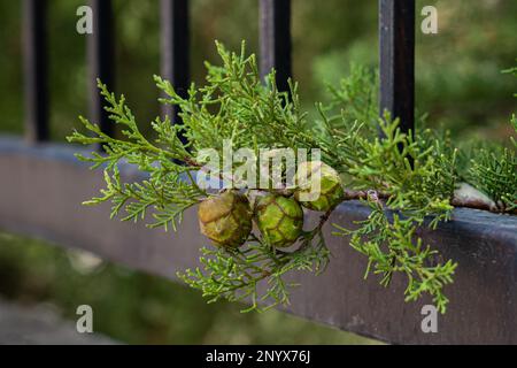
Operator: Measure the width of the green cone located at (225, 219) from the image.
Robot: 2.8 cm
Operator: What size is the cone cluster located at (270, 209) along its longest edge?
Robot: 7.5 cm
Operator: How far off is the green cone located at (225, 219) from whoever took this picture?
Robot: 68.7 cm
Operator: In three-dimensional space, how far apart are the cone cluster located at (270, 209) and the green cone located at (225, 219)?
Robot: 2.4 cm
